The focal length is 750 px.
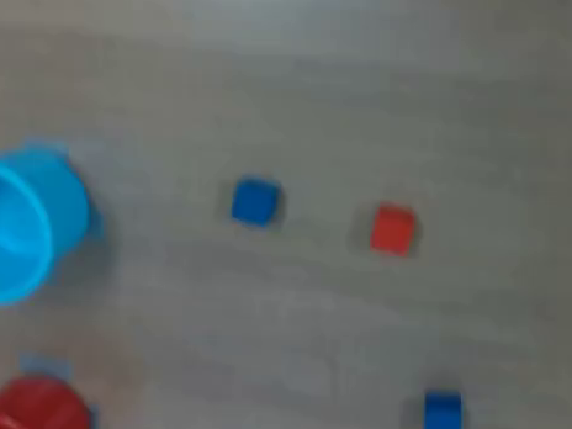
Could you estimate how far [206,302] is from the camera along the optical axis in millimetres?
560

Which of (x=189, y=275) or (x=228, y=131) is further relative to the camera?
(x=189, y=275)

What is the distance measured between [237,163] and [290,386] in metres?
0.175

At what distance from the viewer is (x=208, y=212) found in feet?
1.766

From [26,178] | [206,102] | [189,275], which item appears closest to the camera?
[26,178]

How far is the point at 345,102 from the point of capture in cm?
49.7

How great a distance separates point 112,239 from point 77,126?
8.5 cm

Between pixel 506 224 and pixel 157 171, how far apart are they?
0.244m

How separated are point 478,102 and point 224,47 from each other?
0.559 feet

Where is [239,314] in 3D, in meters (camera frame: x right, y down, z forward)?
(-0.034, 0.074, 0.558)

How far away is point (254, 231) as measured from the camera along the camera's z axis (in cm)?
53.6

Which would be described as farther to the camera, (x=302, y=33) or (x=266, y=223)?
(x=266, y=223)

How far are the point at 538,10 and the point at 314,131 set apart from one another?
15.9 cm

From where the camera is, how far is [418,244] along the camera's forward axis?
516 mm

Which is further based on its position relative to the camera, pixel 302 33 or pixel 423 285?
pixel 423 285

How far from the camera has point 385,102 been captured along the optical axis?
492mm

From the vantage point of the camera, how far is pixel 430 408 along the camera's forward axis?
524mm

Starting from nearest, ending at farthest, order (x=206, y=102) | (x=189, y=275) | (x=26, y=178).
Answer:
(x=26, y=178) < (x=206, y=102) < (x=189, y=275)

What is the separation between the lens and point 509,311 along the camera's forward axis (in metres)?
0.517

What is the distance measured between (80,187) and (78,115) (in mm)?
51

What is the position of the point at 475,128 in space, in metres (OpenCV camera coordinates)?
(0.123, -0.056, 0.486)

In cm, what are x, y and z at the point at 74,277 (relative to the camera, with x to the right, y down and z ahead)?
(-15.8, 4.7, 57.4)

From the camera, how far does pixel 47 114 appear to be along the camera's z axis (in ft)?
1.769
